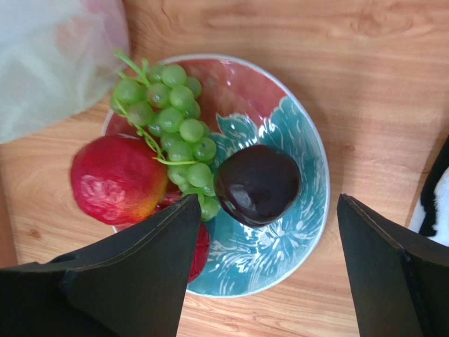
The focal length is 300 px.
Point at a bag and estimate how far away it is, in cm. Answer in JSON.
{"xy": [47, 66], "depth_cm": 20.2}
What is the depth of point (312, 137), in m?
0.23
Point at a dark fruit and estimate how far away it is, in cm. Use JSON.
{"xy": [257, 177], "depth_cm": 20.6}
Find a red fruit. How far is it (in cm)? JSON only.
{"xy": [119, 178], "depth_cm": 21.9}
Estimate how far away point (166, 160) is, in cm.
24.1
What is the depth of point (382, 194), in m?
0.26
